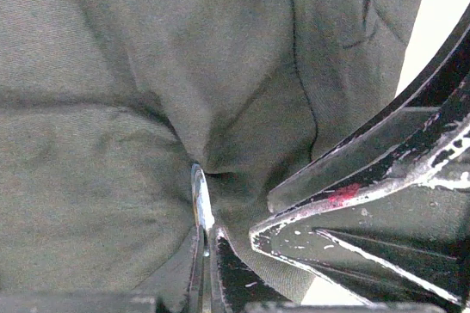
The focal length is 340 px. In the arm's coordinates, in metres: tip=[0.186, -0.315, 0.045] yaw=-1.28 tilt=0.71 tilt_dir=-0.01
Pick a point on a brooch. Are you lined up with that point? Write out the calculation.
Brooch: pixel (200, 196)
Going straight down, the gripper lands at: (195, 219)
Error right in the image ≈ 0.000 m
Error up in the image ≈ 0.016 m
Image right, in the arm's axes = (cos(yaw), sin(yaw)) = (cos(-1.28), sin(-1.28)) = (0.287, -0.958)
Image up, in the arm's axes = (-sin(yaw), cos(yaw)) = (0.958, 0.287)
Move = error right × image right + error up × image up = 0.000 × (0.287, -0.958) + 0.016 × (0.958, 0.287) = (0.015, 0.005) m
Goal = tip + move = (0.186, -0.315) + (0.015, 0.005) = (0.201, -0.310) m
Length of the move = √(0.015² + 0.005²) = 0.016 m
Lined up (within 0.02 m)? 0.016 < 0.02, so yes
